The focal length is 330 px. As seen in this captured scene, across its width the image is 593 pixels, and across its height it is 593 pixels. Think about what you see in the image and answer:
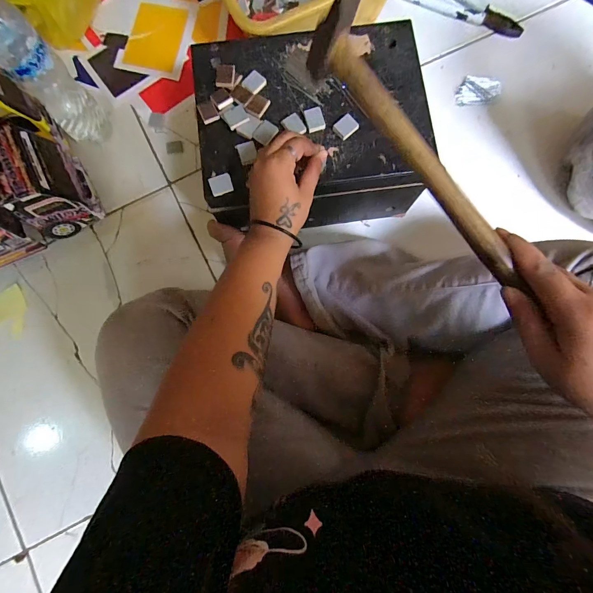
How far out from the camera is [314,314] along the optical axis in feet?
1.364

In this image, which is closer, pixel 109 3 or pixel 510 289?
pixel 510 289

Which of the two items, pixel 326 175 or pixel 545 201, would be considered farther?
pixel 545 201

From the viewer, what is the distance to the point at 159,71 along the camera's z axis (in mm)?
550

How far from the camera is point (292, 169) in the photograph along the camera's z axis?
1.054 feet

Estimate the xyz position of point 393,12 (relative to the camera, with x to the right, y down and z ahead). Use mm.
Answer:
(168, -495, 567)

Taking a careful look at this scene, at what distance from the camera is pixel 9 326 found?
501 millimetres

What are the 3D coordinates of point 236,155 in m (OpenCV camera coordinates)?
(-0.070, -0.165, 0.382)

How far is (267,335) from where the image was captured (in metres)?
0.295

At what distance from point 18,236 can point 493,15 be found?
80.5 centimetres

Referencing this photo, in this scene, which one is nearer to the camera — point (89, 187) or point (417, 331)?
point (417, 331)

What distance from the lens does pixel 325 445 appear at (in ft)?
1.239

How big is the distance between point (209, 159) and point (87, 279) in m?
0.286

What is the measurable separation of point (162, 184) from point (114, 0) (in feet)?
1.174

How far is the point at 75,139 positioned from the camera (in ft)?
1.708

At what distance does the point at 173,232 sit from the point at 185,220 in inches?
1.01

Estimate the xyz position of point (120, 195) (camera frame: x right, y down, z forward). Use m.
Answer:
(-0.279, -0.159, 0.514)

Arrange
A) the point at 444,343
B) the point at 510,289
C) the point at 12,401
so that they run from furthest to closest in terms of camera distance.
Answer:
1. the point at 12,401
2. the point at 444,343
3. the point at 510,289

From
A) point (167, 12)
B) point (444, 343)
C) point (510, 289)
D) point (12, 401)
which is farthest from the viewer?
point (167, 12)

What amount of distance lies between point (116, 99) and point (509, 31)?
0.669 meters

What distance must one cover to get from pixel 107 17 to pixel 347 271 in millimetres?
614

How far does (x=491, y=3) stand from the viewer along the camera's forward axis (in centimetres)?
55.5

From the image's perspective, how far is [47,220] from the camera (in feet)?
1.447
